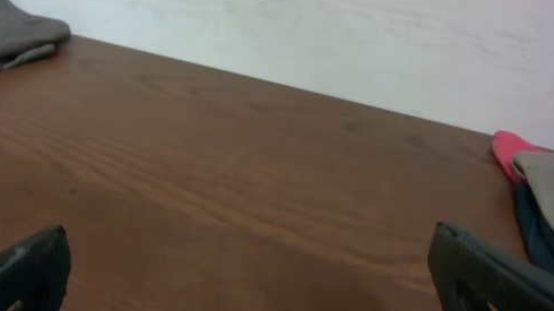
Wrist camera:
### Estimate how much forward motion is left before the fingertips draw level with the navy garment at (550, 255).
Around 7.1 in forward.

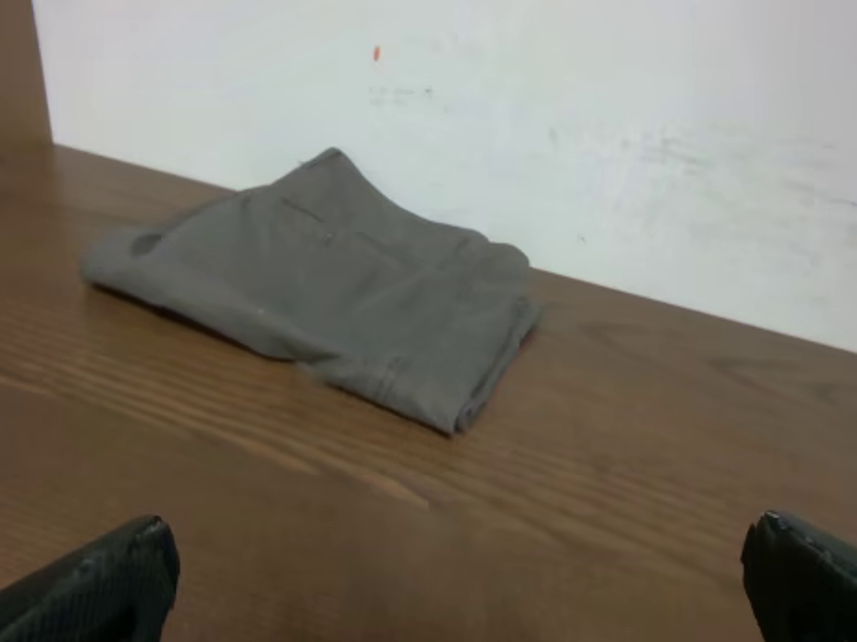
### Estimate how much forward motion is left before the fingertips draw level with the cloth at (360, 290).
Around 13.5 in forward.

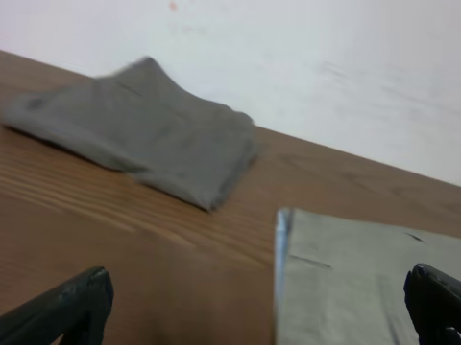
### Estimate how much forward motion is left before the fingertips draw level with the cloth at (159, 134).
Around 13.1 in forward.

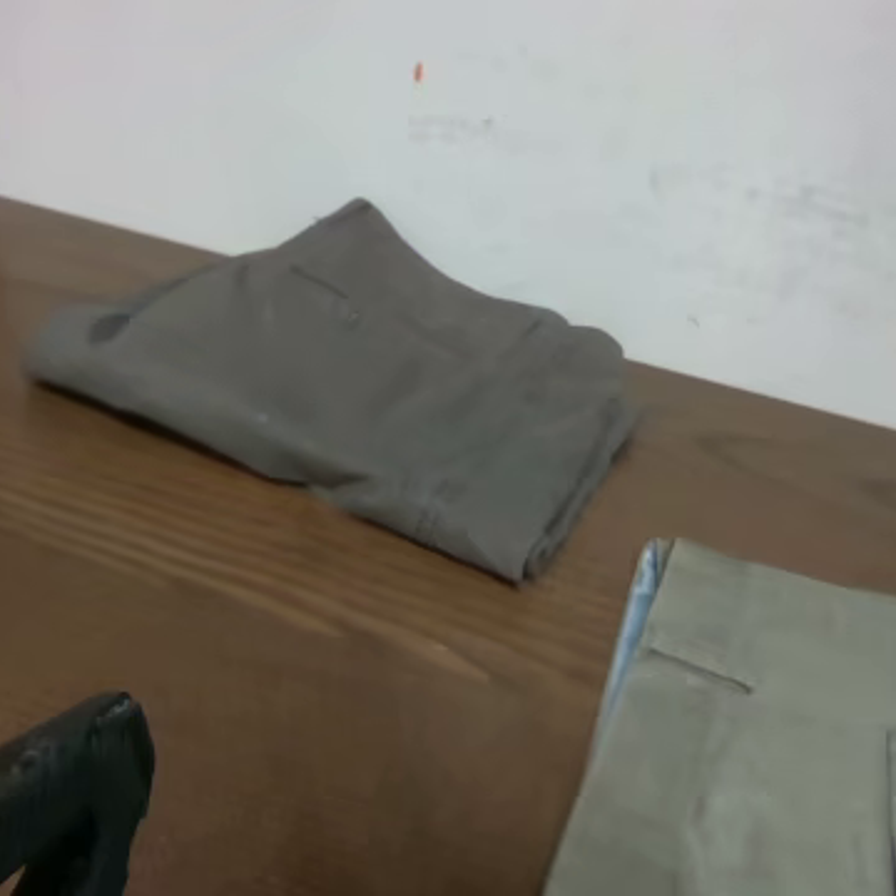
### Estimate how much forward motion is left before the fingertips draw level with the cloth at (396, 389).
Around 13.5 in forward.

